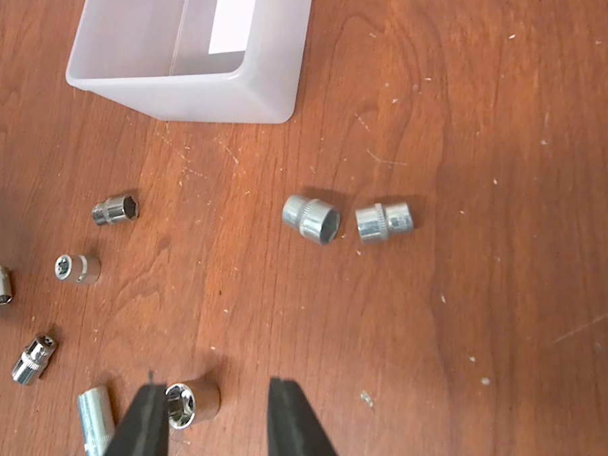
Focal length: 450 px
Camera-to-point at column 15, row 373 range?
26.3 cm.
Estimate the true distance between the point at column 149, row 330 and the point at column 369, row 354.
12.0 cm.
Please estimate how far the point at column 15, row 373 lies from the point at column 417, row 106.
27.0 cm.
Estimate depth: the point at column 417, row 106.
22.5 cm.
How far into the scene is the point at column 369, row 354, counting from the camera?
21.6 cm.
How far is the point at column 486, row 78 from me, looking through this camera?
21.7 cm.
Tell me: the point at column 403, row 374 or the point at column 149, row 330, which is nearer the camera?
The point at column 403, row 374.
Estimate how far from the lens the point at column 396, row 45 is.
23.2 cm.
